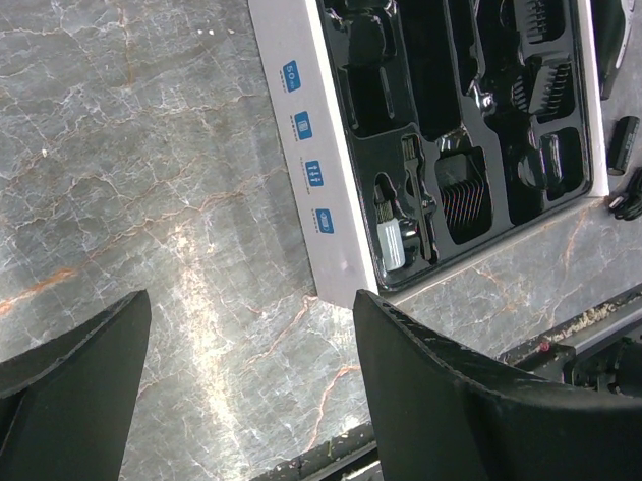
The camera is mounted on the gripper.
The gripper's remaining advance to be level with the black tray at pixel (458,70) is 20 centimetres.
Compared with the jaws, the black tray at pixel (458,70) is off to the right.
